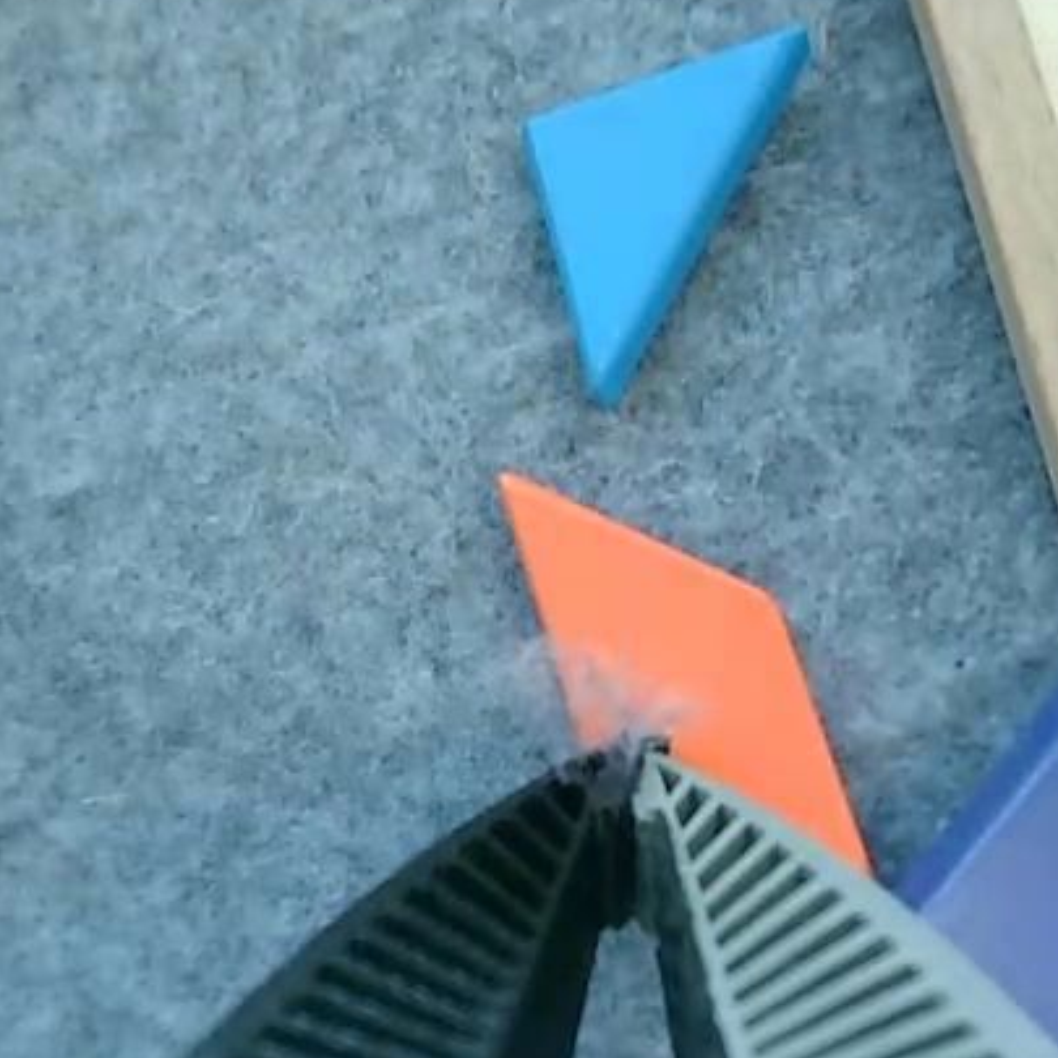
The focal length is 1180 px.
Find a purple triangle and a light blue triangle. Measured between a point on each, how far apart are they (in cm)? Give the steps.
Purple triangle: pixel (1043, 876), depth ≈ 11.6 cm
Light blue triangle: pixel (638, 163), depth ≈ 13.4 cm
Difference across the image ≈ 8.6 cm
Depth difference = 13.4 - 11.6 = 1.8 cm
Distance = √(difference across the image² + depth difference²) = √(8.6² + 1.8²) = 8.8 cm
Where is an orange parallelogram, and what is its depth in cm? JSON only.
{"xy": [662, 638], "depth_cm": 12.8}
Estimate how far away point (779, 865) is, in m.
0.101
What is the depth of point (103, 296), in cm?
15.3
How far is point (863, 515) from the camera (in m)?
0.135
